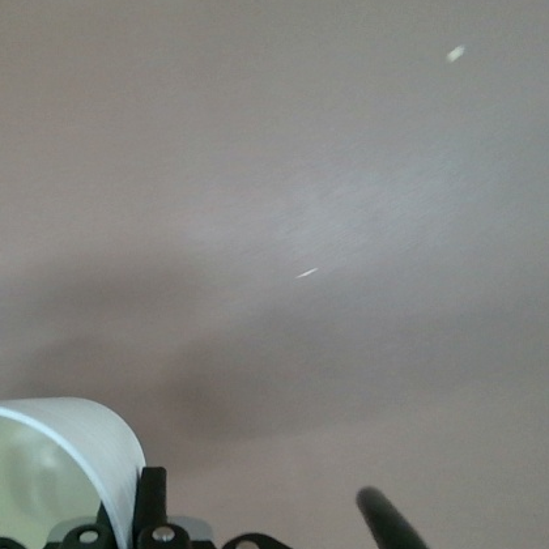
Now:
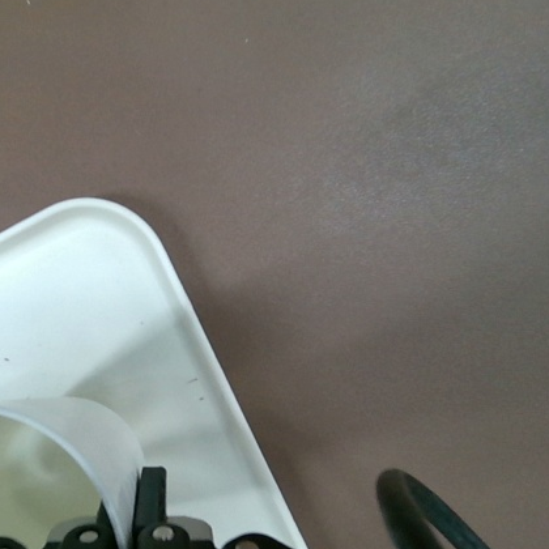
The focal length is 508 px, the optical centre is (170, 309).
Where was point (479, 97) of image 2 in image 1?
hidden
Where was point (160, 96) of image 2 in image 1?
out of view
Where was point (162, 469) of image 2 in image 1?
on the gripper
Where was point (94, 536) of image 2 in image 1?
on the gripper
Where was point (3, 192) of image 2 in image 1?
out of view
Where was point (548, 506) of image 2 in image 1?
out of view
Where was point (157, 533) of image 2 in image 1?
on the gripper
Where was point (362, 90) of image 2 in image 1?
out of view
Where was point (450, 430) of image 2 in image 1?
out of view
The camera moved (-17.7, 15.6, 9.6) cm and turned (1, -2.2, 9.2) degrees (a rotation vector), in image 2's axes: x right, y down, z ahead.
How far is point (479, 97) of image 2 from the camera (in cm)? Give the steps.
Same point in image 1: hidden, so can't triangulate
Estimated depth ≈ 18.6 cm
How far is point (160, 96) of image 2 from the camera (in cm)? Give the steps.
Same point in image 1: out of view, so can't triangulate
Estimated depth ≈ 19.9 cm
